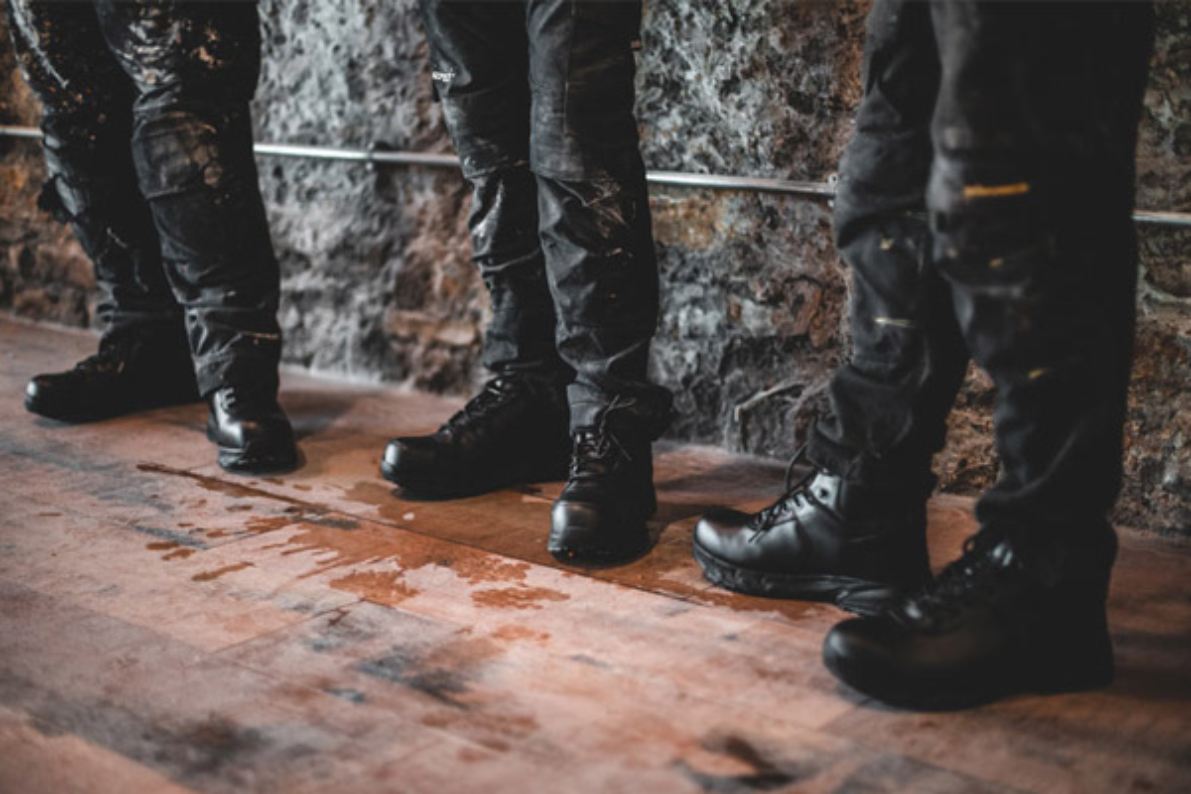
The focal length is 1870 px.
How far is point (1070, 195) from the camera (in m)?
1.781
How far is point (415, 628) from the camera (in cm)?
205.5
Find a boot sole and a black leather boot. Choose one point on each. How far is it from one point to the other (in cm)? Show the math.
Boot sole: pixel (983, 683), depth ≈ 185.0 cm
Black leather boot: pixel (983, 632), depth ≈ 184.5 cm
Gap in the image plane ≈ 5.2 cm
Depth gap = 185.0 − 184.5 = 0.5 cm
Straight-line distance = √(gap in the image plane² + depth gap²) = √(5.2² + 0.5²) = 5.2 cm
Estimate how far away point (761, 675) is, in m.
1.935
